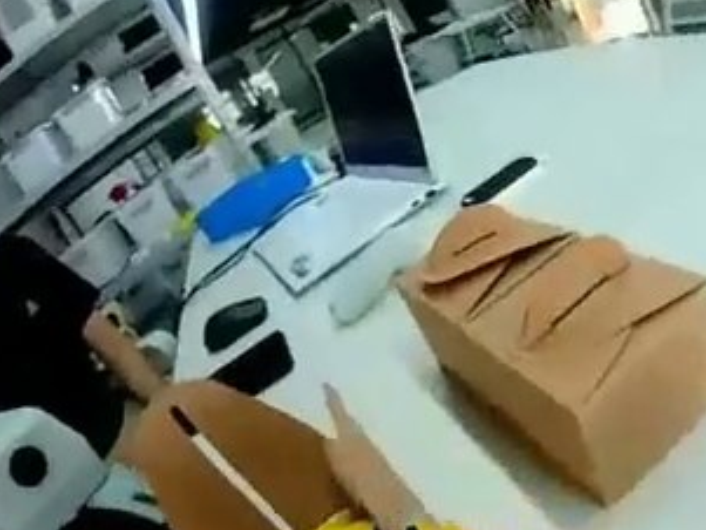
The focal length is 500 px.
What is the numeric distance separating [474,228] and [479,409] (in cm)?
11.9

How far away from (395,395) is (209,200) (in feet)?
6.53

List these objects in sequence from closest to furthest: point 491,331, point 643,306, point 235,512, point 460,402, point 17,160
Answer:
1. point 235,512
2. point 643,306
3. point 491,331
4. point 460,402
5. point 17,160

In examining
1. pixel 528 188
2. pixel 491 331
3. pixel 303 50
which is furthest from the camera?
pixel 303 50

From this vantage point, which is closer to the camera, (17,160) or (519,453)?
(519,453)

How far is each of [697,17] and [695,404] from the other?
8.475 feet

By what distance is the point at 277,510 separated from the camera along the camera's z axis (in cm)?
16.0

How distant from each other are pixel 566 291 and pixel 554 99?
28.11 inches

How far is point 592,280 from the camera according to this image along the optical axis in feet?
0.73

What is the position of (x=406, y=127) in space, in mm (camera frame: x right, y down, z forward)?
(73, -192, 667)

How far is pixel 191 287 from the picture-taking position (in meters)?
0.98

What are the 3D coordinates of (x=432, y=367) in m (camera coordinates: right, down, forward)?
(0.061, 0.079, 0.372)

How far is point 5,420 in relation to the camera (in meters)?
0.21

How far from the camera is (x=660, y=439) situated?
0.638ft

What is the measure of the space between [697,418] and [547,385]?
0.10 metres

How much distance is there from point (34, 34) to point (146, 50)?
1.35 meters

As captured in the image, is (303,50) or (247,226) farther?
(303,50)

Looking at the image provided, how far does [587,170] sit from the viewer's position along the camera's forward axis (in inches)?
20.17

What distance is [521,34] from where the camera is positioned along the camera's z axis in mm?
4784

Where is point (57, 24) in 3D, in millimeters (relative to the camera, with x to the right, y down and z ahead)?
(-1280, -1034, 1656)

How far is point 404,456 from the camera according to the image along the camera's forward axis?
308 millimetres

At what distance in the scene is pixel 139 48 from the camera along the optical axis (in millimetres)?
2949

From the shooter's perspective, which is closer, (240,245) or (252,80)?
(240,245)
